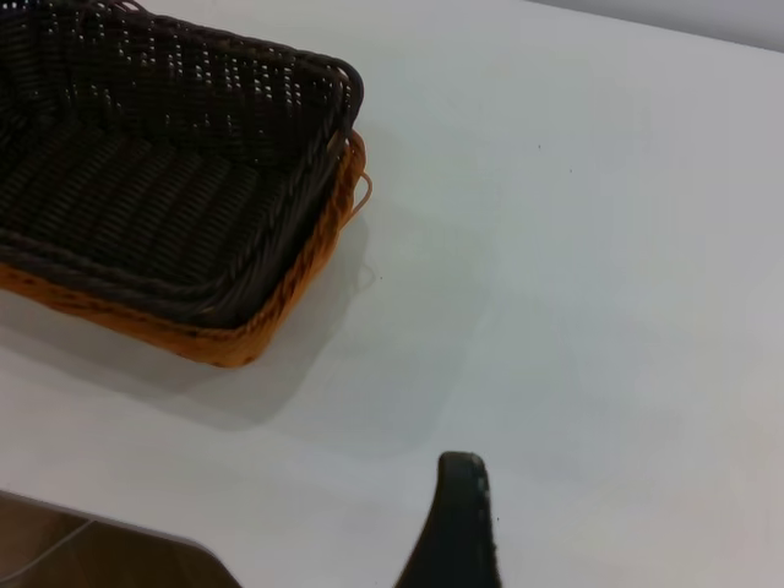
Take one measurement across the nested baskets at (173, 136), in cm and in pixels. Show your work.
True size: about 21.0 cm
Edges: (118, 331), (205, 27)
Apparent size = sqrt((205 - 118)^2 + (331 - 27)^2) = 316 px
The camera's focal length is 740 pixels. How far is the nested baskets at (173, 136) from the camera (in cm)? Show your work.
Depth = focal length * true size / apparent size = 740 * 21.0 / 316 = 49.2 cm
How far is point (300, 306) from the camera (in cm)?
55.1
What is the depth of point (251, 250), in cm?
38.9
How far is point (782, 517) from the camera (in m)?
0.116
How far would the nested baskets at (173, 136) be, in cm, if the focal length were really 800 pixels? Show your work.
Depth = focal length * true size / apparent size = 800 * 21.0 / 316 = 53.2 cm
